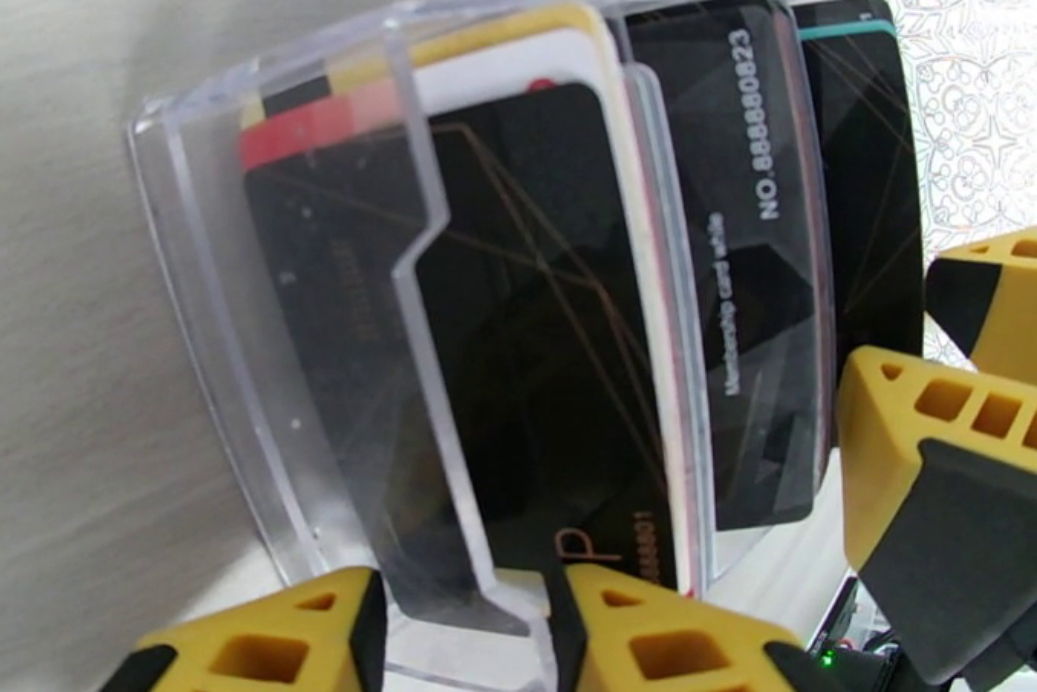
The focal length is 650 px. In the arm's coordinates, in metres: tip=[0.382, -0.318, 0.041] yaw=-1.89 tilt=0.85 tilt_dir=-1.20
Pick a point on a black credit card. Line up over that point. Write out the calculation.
Black credit card: at (722, 55)
Where the gripper would land: (460, 611)
Gap right in the picture ≈ 0.020 m
Gap up in the picture ≈ 0.082 m
Picture right, in the arm's axes = (cos(yaw), sin(yaw)) = (cos(-1.89), sin(-1.89)) = (-0.314, -0.949)
Picture up, in the arm's axes = (-sin(yaw), cos(yaw)) = (0.949, -0.314)
Move = gap right × picture right + gap up × picture up = 0.020 × (-0.314, -0.949) + 0.082 × (0.949, -0.314) = (0.072, -0.045) m
Target = tip + move = (0.382, -0.318) + (0.072, -0.045) = (0.454, -0.363) m
Length of the move = √(0.072² + (-0.045)²) = 0.085 m
Lined up already (within 0.02 m)? 0.085 ≥ 0.02, so no
